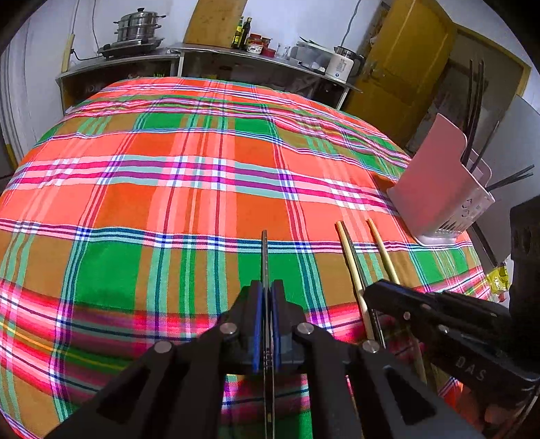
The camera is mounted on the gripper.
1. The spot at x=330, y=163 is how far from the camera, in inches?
~9.9in
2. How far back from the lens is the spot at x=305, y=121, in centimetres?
~30.9cm
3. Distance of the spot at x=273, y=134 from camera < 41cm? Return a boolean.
true
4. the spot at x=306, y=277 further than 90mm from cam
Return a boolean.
true
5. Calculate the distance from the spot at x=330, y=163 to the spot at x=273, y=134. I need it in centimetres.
~7.8cm
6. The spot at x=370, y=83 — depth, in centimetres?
~116.0cm
